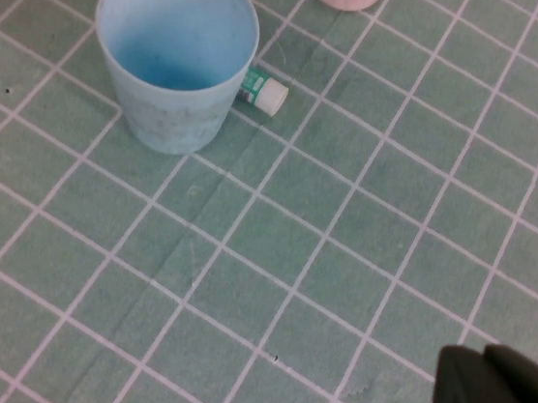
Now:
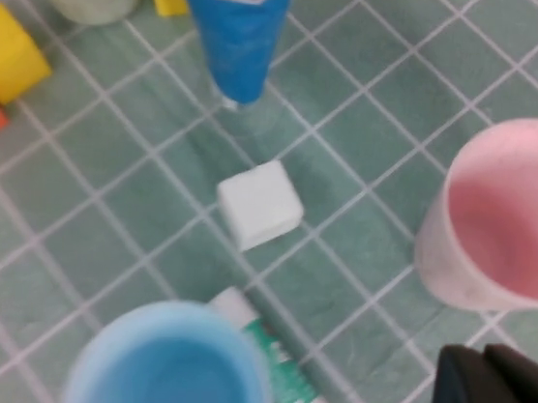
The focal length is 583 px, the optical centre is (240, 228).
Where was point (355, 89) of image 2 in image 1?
out of view
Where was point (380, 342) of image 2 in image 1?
[303, 45]
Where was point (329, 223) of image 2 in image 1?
out of view
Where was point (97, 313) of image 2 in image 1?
[71, 67]
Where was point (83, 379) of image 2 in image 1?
[104, 19]
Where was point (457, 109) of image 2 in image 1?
out of view
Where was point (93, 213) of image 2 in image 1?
out of view
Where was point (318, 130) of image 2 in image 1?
out of view
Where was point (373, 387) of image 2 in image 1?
[307, 75]
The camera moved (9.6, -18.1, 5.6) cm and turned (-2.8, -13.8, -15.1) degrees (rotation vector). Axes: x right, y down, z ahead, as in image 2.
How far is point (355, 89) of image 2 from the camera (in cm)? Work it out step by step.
In image 1: out of view, so can't triangulate
Depth by eye ≈ 36.8 cm
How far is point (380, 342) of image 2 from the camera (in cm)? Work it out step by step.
In image 1: (303, 45)
Lens distortion: small
Without the rotation = (303, 45) rotated by (2.8, 13.8, 15.1) degrees = (508, 44)
Disparity in y = 44 − 342 = -298 px
Pixels from centre = 44 − 228 = -184 px
Depth = (focal length × move down − pixels from centre × move ahead) ÷ disparity = (583 × (-18.1) − (-184) × 5.6) ÷ (-298) = (-10552.3 − (-1030.4)) ÷ (-298) = -9521.9 ÷ (-298) = 32.0 cm
